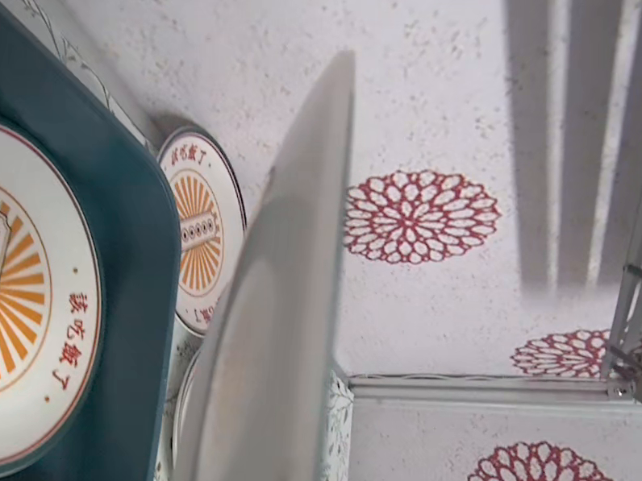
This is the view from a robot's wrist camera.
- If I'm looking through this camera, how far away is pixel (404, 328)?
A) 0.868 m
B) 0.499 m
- A)
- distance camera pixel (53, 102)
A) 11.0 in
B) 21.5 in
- A)
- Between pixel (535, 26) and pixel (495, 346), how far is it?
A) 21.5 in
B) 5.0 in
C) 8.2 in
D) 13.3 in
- A)
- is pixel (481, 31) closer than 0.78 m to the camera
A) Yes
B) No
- A)
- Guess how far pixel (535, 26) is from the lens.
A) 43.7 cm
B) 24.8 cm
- A)
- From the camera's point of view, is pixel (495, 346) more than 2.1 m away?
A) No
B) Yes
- A)
